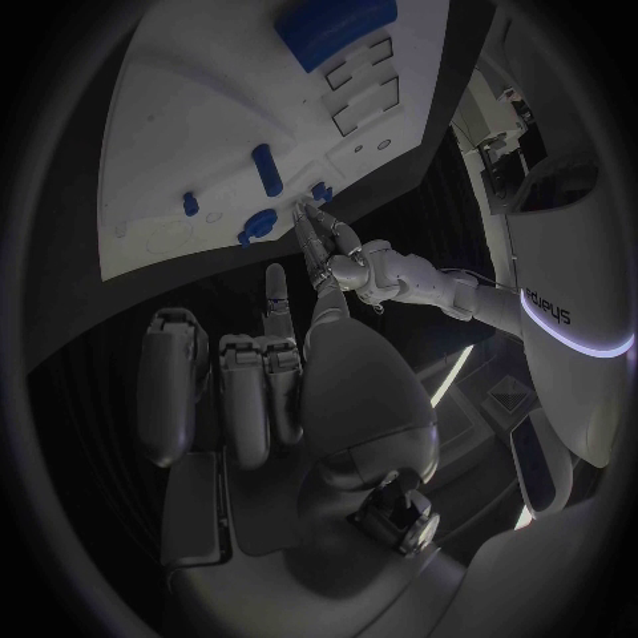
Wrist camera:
### Based on this photo, what's the distance between pixel x=250, y=255 and pixel x=352, y=164 (cm)?
~32.9 centimeters

### Is pixel x=250, y=255 nearer the camera than pixel x=265, y=222 is? (yes/no)
no

### i need the depth for pixel x=449, y=148
Measure in cm.
~90.4 centimeters

### What depth would a depth sensor at the camera report for pixel x=448, y=173 (cm)?
~96.9 centimeters

